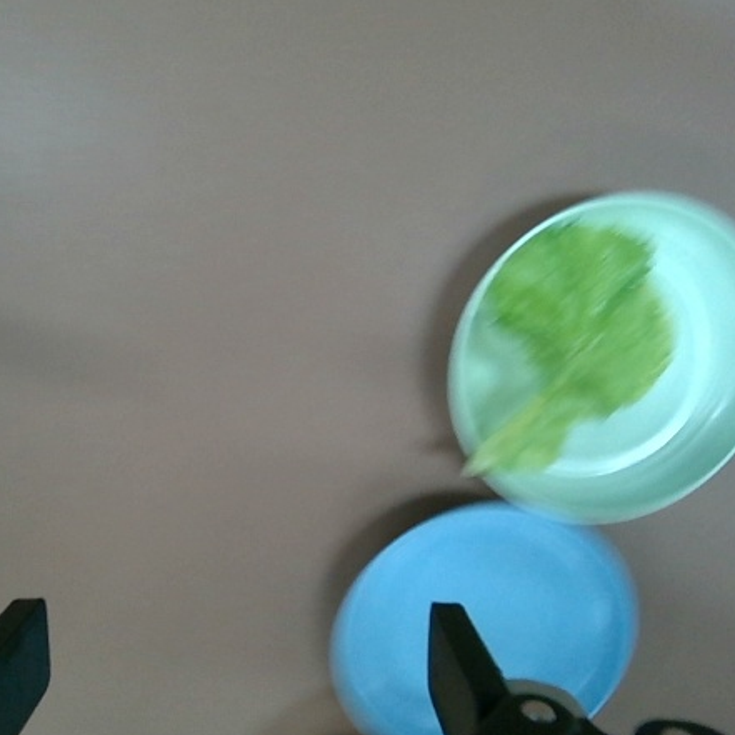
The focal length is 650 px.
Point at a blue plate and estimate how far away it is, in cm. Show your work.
Position in the image: (545, 590)
Edges: (331, 659), (632, 584)
Apparent size = √((632 - 331)² + (659 - 584)²) = 310 px
Physical size ≈ 20.8 cm
Distance from the camera = focal length · physical size / apparent size = 650 · 20.8 / 310 = 43.6 cm
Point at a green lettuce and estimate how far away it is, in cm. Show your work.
Position in the image: (575, 295)
Edges: (567, 435), (586, 226)
Apparent size = √((586 - 567)² + (435 - 226)²) = 210 px
Physical size ≈ 12.9 cm
Distance from the camera = focal length · physical size / apparent size = 650 · 12.9 / 210 = 39.9 cm
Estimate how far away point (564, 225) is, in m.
0.37
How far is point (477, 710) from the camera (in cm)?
11.4
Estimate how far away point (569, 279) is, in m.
0.39
